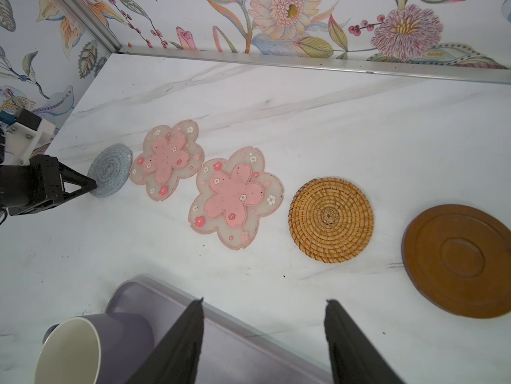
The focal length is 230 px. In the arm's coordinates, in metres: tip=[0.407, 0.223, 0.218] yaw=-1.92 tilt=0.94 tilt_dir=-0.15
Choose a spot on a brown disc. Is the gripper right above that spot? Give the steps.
Brown disc: at (464, 260)
Where the gripper would land: (308, 309)
Offset right in the image ~ 0.170 m
Offset up in the image ~ 0.045 m
Image right, in the arm's axes = (cos(yaw), sin(yaw)) = (cos(-1.92), sin(-1.92)) = (-0.342, -0.940)
Image up, in the arm's axes = (-sin(yaw), cos(yaw)) = (0.940, -0.342)
Move = offset right * image right + offset up * image up = 0.170 * (-0.342, -0.940) + 0.045 * (0.940, -0.342) = (-0.016, -0.175) m
Target = tip + move = (0.407, 0.223) + (-0.016, -0.175) = (0.391, 0.048) m
Distance to move = sqrt((-0.016)**2 + (-0.175)**2) = 0.176 m
Lined up (within 0.02 m)? 0.176 >= 0.02, so no
